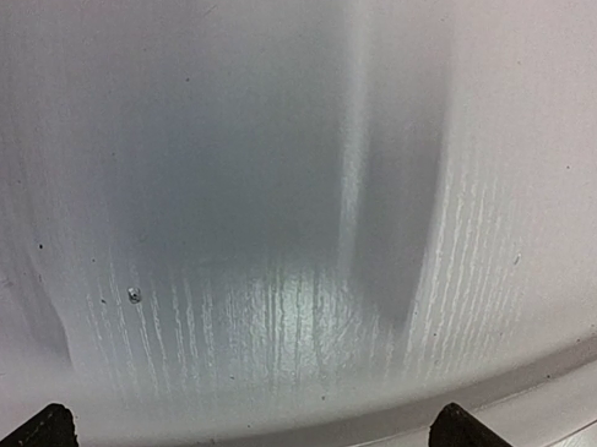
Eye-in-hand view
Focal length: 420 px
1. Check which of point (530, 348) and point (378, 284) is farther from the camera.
point (530, 348)
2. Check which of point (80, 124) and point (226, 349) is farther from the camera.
point (226, 349)
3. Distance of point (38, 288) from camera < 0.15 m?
yep
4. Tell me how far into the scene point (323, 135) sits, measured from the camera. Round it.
0.09 m
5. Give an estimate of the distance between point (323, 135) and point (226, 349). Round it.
0.06 m
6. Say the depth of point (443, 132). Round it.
0.09 m
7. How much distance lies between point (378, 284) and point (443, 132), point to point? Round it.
0.04 m
